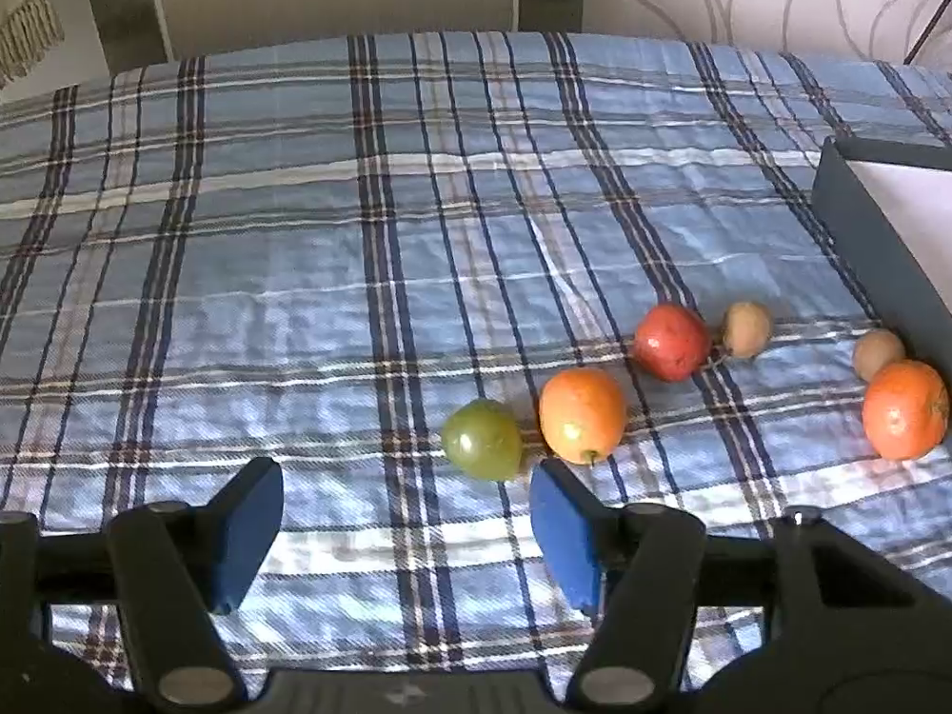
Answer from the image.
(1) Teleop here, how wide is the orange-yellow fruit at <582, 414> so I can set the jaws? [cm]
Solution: approximately 3.2 centimetres
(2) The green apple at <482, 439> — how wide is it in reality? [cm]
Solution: approximately 2.7 centimetres
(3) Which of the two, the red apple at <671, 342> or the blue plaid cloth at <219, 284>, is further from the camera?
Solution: the blue plaid cloth
